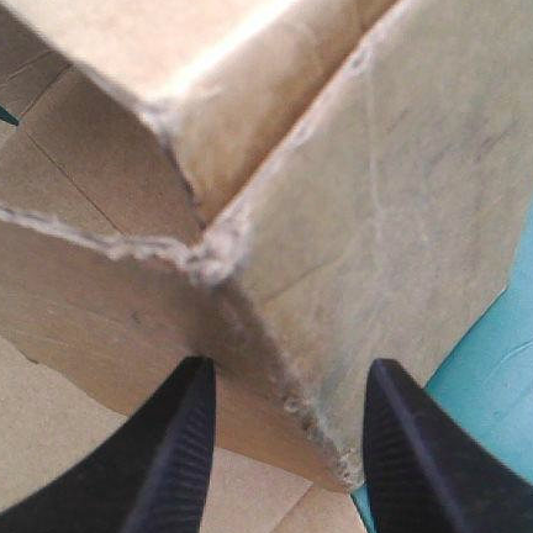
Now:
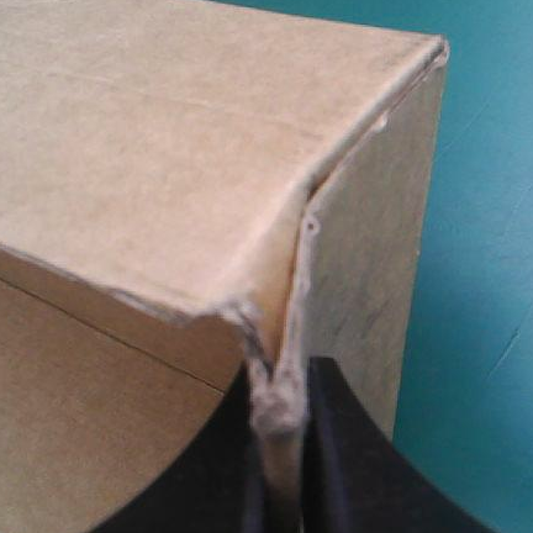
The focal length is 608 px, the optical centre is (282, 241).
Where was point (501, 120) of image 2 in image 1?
out of view
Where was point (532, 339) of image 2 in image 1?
out of view
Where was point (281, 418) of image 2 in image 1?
moved
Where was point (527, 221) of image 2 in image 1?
out of view
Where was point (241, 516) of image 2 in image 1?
on the gripper
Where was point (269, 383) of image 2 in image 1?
moved
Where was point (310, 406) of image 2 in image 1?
on the gripper
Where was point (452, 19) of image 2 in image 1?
out of view
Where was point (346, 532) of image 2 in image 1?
on the gripper
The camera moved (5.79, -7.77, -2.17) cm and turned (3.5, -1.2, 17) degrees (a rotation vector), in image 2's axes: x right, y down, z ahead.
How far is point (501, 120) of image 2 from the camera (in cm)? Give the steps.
Same point in image 1: out of view, so can't triangulate
Depth ~ 28.0 cm
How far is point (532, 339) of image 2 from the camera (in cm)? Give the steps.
Same point in image 1: out of view, so can't triangulate
Depth ~ 24.8 cm
